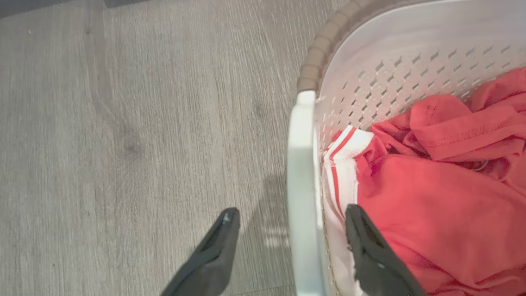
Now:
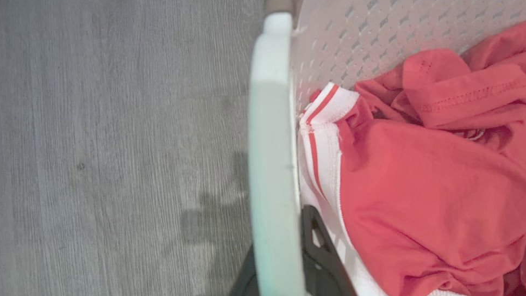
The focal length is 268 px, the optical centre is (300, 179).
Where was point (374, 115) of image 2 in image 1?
moved
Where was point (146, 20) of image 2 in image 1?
[164, 188]
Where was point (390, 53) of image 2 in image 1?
moved
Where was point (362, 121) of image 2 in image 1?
moved
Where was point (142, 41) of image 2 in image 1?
[159, 218]
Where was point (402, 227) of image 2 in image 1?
moved
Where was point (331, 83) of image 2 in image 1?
moved
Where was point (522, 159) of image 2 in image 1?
moved
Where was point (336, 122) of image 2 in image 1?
moved
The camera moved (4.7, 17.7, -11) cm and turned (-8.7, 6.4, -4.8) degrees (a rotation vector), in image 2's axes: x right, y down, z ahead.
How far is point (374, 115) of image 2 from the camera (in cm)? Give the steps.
Match in image 1: it moved, so can't triangulate
Depth by eye ≈ 17.3 cm
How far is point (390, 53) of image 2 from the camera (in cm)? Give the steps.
Match in image 1: it moved, so can't triangulate
Depth by eye ≈ 15.7 cm
